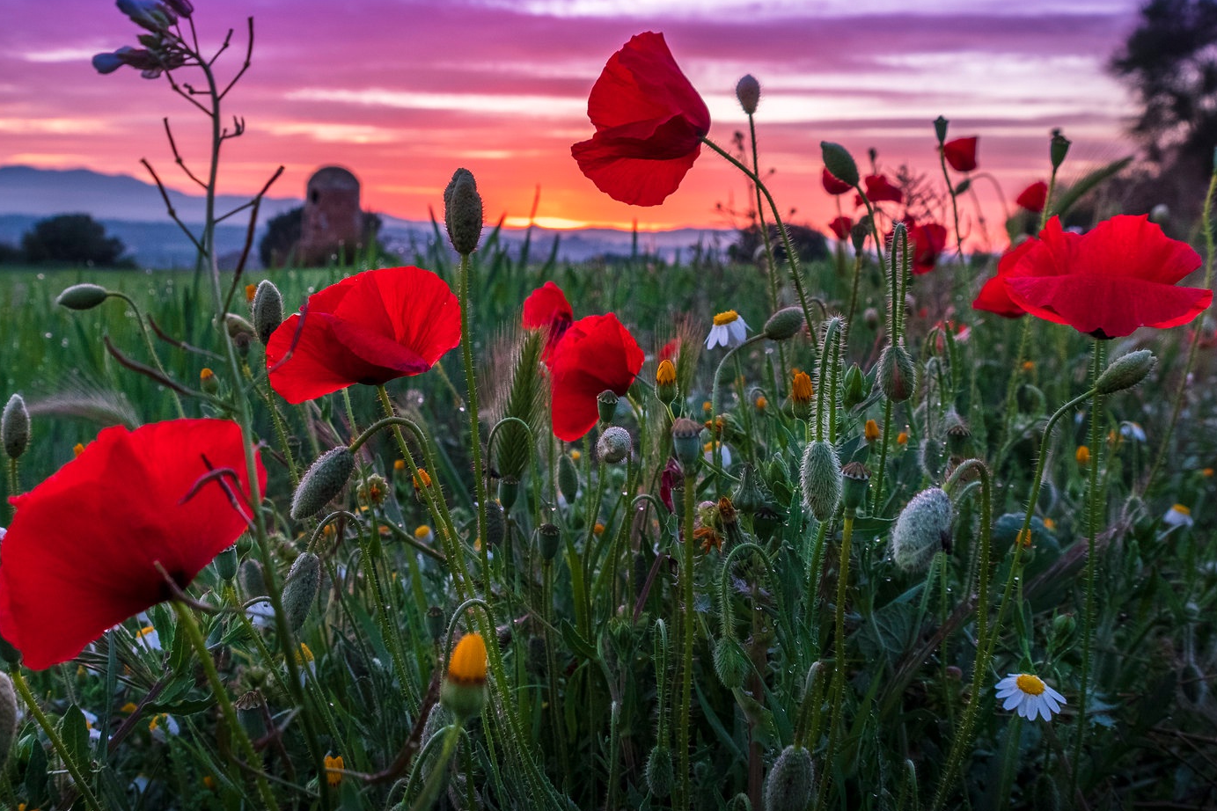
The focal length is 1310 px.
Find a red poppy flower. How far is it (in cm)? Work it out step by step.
Location: (118, 532)
Endpoints: (3, 625), (237, 434)
Apparent size = √((237 - 3)² + (625 - 434)²) = 302 px
True size ≈ 5.8 cm
Distance = focal length · true size / apparent size = 1310 · 5.8 / 302 = 25.2 cm
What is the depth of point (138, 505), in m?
0.25
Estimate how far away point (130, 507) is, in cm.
24.9
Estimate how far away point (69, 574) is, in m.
0.25
